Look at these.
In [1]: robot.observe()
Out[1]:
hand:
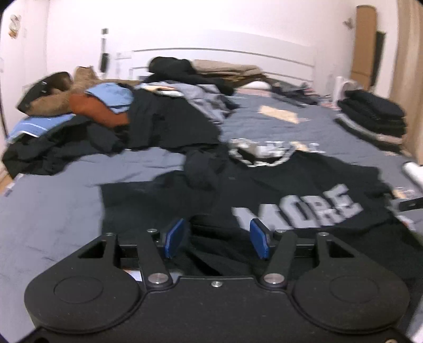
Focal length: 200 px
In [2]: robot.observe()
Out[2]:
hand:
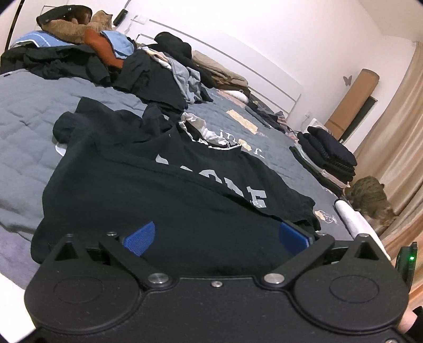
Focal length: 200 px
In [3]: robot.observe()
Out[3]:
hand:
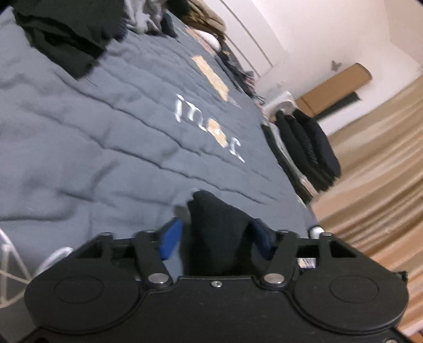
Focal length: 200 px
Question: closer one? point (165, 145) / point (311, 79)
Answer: point (165, 145)

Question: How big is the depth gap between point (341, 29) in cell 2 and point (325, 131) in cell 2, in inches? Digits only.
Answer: 22.5

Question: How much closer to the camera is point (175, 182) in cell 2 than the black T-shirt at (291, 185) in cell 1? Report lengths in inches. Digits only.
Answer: 4.0

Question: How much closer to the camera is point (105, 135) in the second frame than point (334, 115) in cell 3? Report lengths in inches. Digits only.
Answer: 51.4

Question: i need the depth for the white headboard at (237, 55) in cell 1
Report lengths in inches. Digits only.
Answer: 61.0

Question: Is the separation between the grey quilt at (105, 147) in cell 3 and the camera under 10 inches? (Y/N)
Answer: Y.

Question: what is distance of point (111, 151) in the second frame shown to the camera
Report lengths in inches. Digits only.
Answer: 9.9

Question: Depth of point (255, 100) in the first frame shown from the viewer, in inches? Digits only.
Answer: 43.6

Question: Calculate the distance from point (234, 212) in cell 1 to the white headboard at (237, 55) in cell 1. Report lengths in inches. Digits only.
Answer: 66.6

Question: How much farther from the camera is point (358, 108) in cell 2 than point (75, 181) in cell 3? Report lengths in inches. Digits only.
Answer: 63.6

